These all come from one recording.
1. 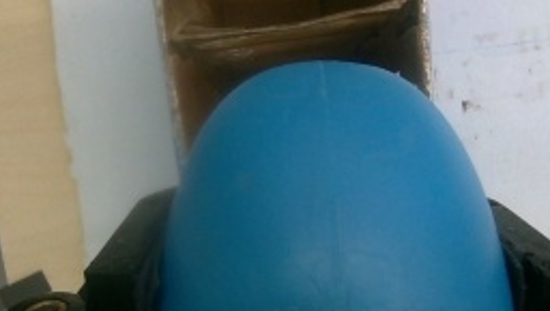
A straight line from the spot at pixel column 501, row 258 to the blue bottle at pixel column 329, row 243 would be 3.4 cm long.
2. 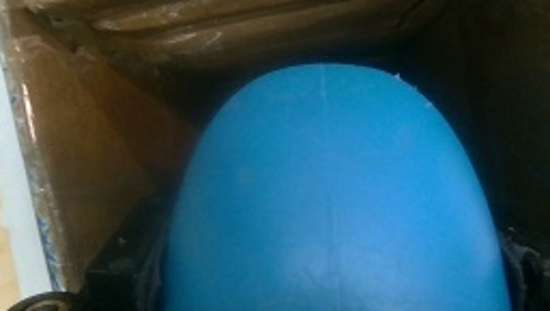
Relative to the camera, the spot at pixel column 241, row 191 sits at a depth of 7.4 cm.
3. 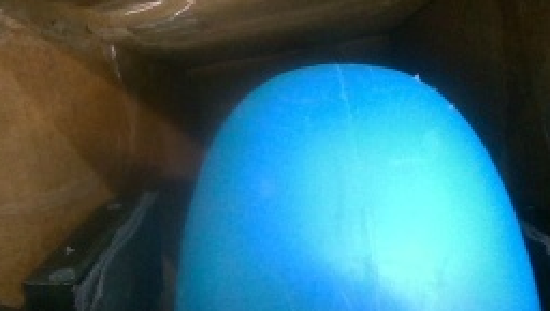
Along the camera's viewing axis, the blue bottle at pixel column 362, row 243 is 5.9 cm out.
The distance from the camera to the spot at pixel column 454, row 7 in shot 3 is 12.3 cm.
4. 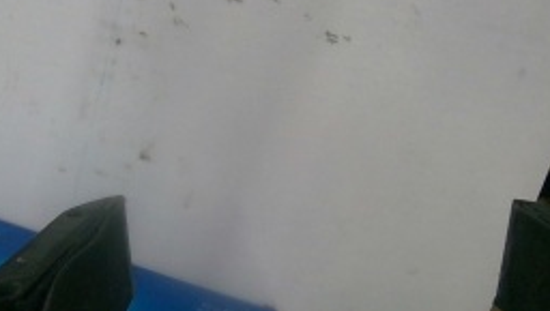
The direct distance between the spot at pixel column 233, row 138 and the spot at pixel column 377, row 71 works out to 10.3 cm.
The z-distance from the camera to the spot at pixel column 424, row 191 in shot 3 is 6.2 cm.
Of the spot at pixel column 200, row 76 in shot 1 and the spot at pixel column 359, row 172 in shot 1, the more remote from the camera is the spot at pixel column 200, row 76 in shot 1.
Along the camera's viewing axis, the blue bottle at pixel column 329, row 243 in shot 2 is 6.7 cm out.
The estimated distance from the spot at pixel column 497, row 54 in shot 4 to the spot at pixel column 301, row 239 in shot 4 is 17.3 cm.
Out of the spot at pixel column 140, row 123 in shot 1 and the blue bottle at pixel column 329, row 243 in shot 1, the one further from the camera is the spot at pixel column 140, row 123 in shot 1.
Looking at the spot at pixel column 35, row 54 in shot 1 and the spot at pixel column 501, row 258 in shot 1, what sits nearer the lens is the spot at pixel column 501, row 258 in shot 1.
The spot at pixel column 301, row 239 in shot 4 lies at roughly 31.5 cm from the camera.
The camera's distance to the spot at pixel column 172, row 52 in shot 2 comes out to 15.3 cm.
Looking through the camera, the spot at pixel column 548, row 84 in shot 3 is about 8.8 cm away.
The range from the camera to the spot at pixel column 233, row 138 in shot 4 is 31.0 cm.
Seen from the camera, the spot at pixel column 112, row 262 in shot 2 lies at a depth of 7.0 cm.
